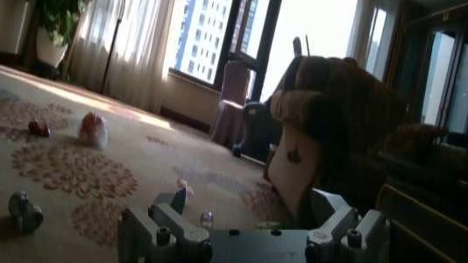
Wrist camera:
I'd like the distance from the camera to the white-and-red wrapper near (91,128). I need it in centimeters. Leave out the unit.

176.6

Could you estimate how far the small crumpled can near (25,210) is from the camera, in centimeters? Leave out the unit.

87.5

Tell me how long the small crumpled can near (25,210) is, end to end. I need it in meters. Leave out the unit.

0.123

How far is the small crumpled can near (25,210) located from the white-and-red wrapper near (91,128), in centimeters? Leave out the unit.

93.2

